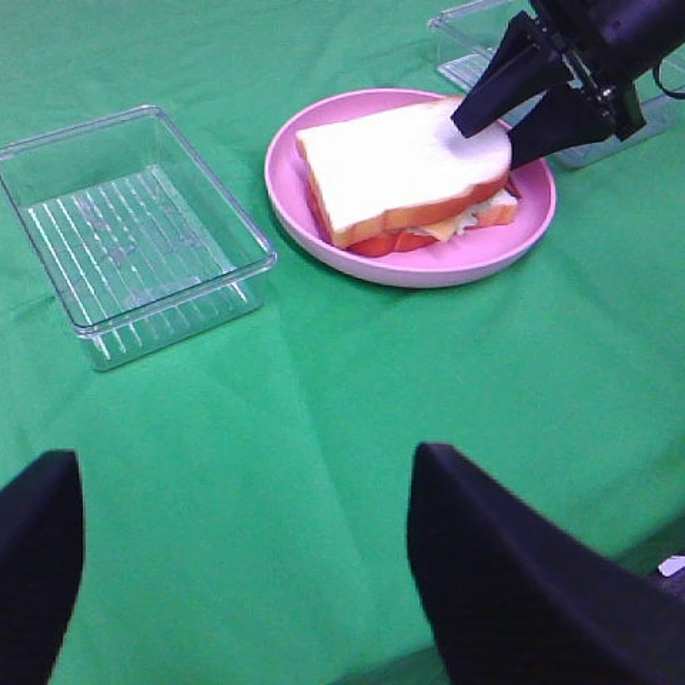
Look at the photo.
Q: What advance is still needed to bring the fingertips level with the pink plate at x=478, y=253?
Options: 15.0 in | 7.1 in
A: 15.0 in
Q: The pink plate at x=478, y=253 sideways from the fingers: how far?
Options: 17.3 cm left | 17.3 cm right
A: 17.3 cm right
